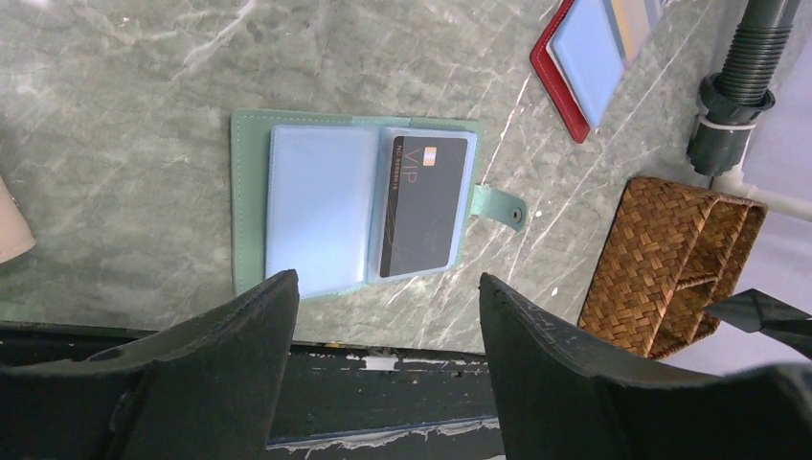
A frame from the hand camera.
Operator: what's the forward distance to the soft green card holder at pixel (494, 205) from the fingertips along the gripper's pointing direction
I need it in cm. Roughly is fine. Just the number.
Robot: 12
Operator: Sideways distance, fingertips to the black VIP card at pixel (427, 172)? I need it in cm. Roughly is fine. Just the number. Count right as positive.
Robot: 2
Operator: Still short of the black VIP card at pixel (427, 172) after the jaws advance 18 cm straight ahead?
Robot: No
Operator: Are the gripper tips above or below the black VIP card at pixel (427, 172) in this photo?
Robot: Below
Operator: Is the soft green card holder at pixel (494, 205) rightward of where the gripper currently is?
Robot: Yes
